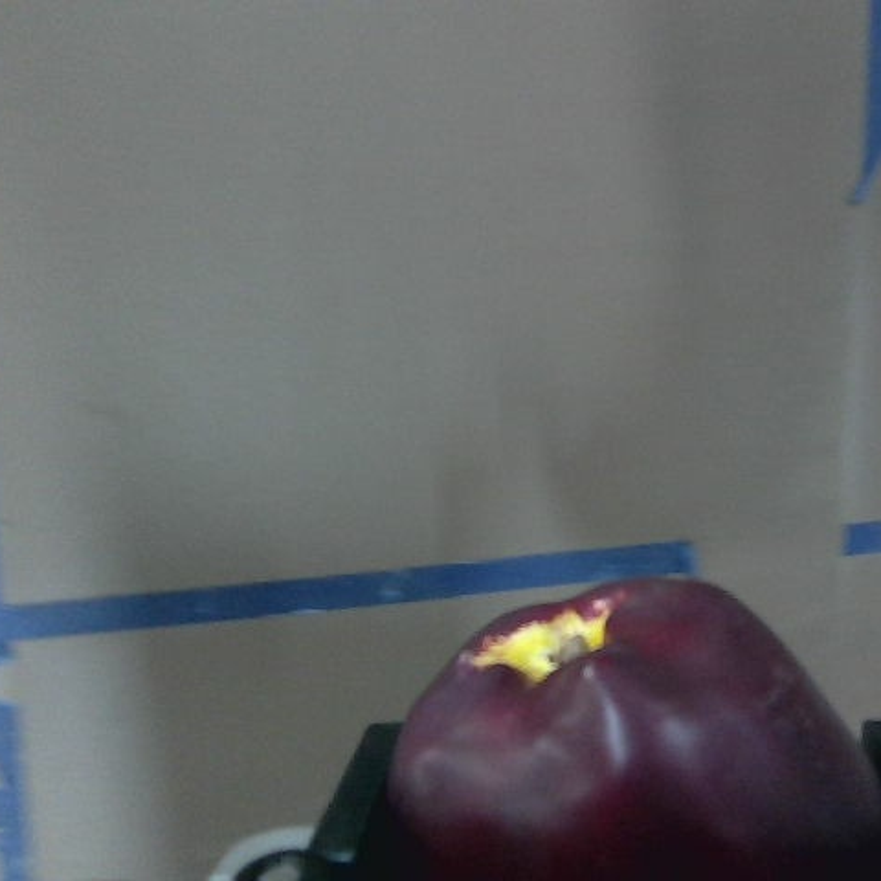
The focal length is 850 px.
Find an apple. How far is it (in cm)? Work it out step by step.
Position in the image: (624, 733)
Edge pixels: (402, 729), (847, 729)
Apparent size = 847 - 402 = 445 px
Real size ~ 8.1 cm
Distance = focal length * real size / apparent size = 850 * 8.1 / 445 = 15.5 cm
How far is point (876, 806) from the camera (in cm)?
13.9
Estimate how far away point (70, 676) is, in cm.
22.9
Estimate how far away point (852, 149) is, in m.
0.24
